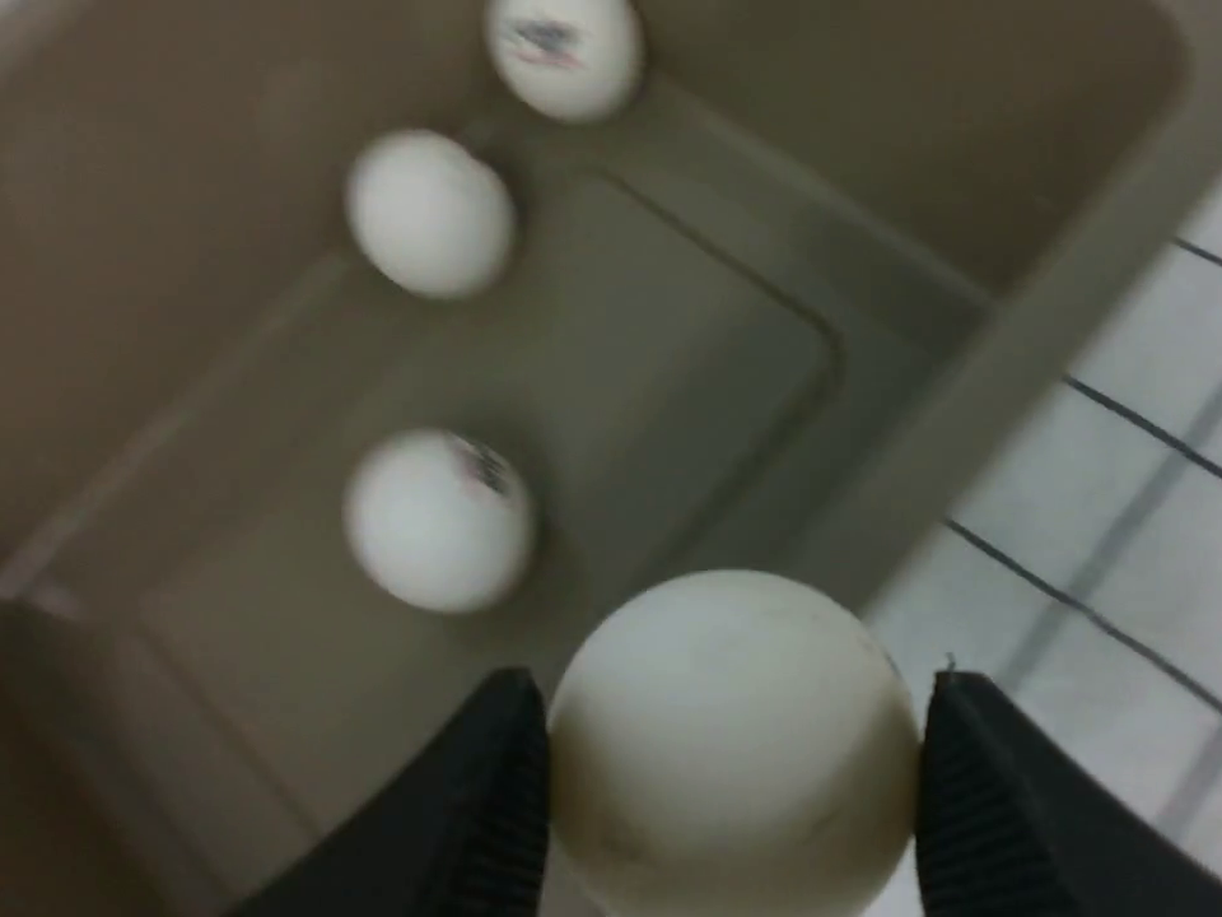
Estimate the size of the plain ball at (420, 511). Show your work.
Actual size ≈ 4.4 cm
Endpoints: (352, 477), (527, 565)
Apparent size = sqrt((527 - 352)^2 + (565 - 477)^2) = 196 px
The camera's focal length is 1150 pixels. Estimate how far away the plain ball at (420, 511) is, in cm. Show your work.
Distance from the camera = focal length * actual size / apparent size = 1150 * 4.4 / 196 = 25.8 cm
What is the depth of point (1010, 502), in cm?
26.2
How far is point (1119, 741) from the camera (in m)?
0.233
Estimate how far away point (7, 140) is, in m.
0.232
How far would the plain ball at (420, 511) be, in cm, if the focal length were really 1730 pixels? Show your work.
Distance from the camera = focal length * actual size / apparent size = 1730 * 4.4 / 196 = 38.8 cm
